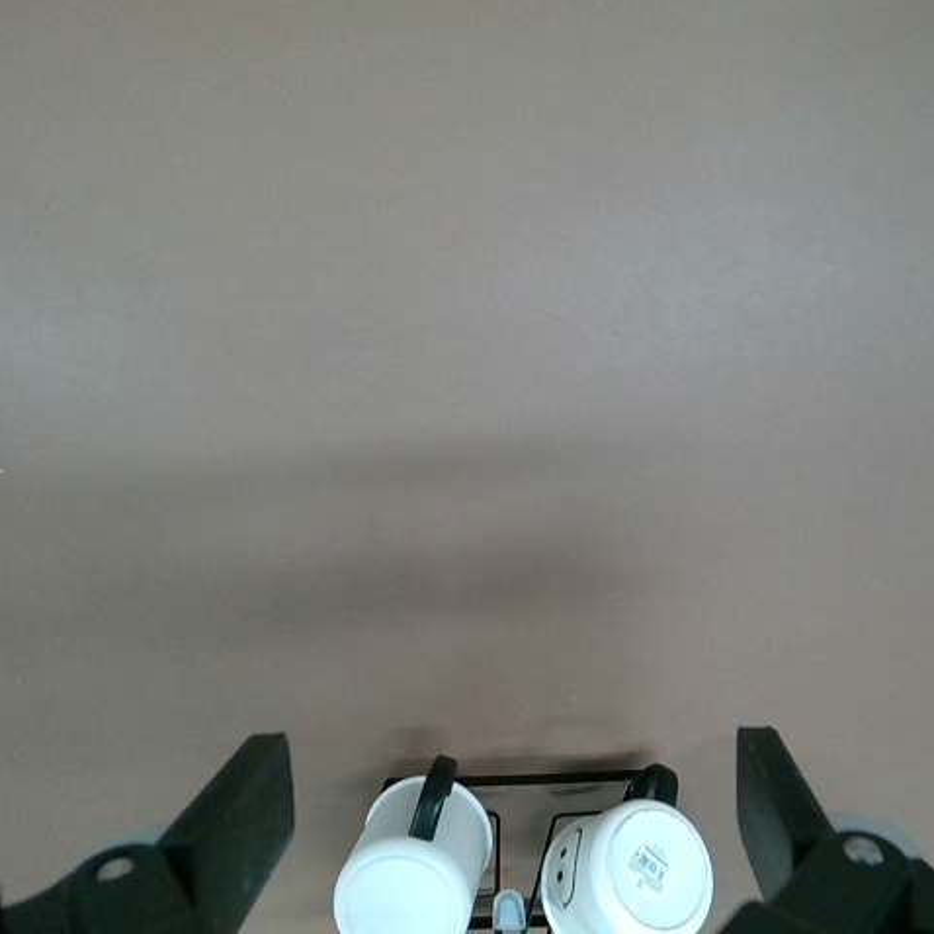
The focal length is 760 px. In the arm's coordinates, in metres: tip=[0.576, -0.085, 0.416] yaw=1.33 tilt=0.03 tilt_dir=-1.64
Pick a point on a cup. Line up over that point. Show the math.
Cup: pixel (419, 856)
Where the gripper would land: (563, 479)
Error right in the image ≈ -0.089 m
Error up in the image ≈ -0.215 m
Image right, in the arm's axes = (cos(yaw), sin(yaw)) = (cos(1.33), sin(1.33)) = (0.238, 0.971)
Image up, in the arm's axes = (-sin(yaw), cos(yaw)) = (-0.971, 0.238)
Move = error right × image right + error up × image up = -0.089 × (0.238, 0.971) + (-0.215) × (-0.971, 0.238) = (0.188, -0.138) m
Goal = tip + move = (0.576, -0.085) + (0.188, -0.138) = (0.764, -0.223) m
Length of the move = √(0.188² + (-0.138)²) = 0.233 m
Already lined up (within 0.02 m)? 0.233 ≥ 0.02, so no
